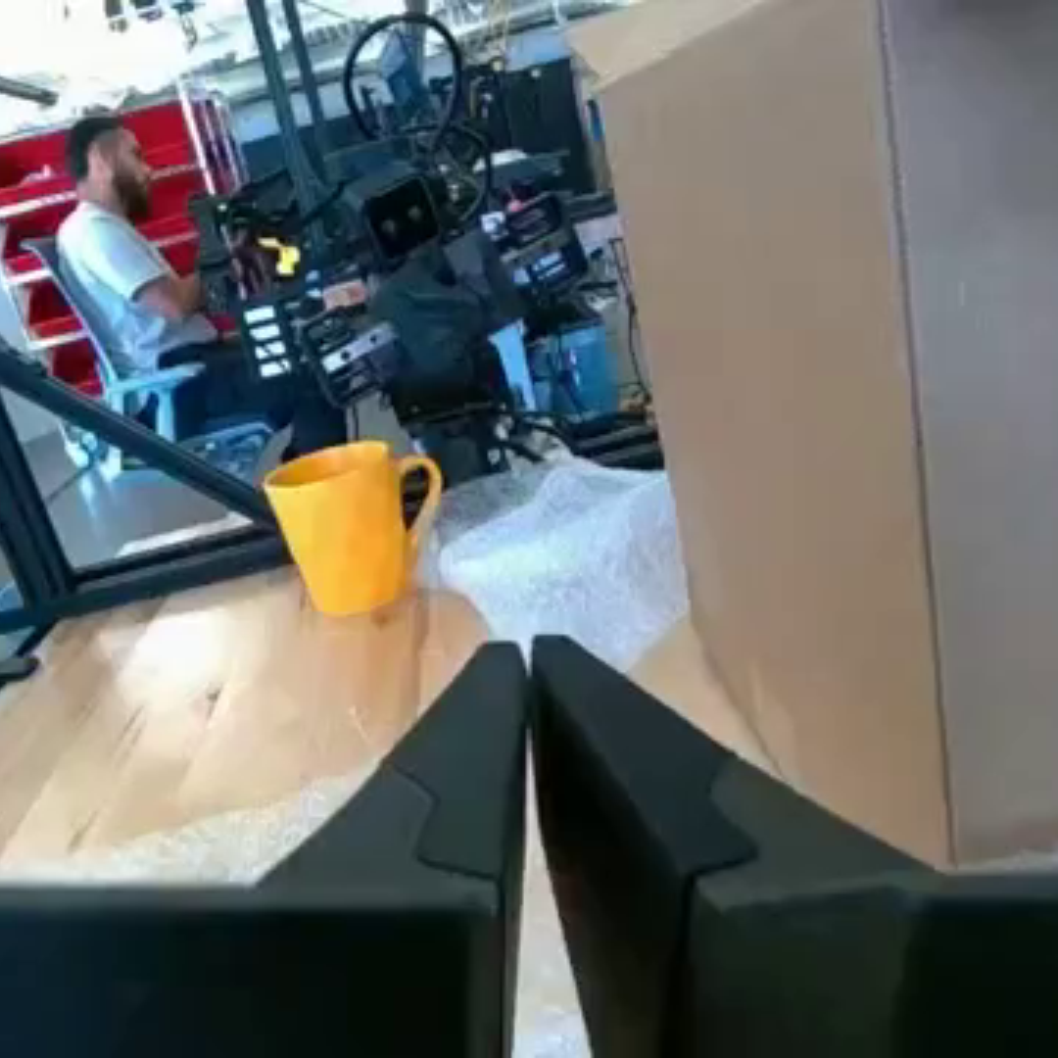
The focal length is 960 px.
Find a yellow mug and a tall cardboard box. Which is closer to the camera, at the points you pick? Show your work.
Yellow mug: at (333, 489), depth ≈ 60.1 cm
Tall cardboard box: at (1006, 210), depth ≈ 17.4 cm
Compare the depths: 17.4 < 60.1
Closer to the camera: tall cardboard box
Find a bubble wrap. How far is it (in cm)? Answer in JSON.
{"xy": [548, 545], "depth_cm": 60.8}
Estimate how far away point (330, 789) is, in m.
0.45
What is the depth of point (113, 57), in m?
3.89
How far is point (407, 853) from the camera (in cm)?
6.1
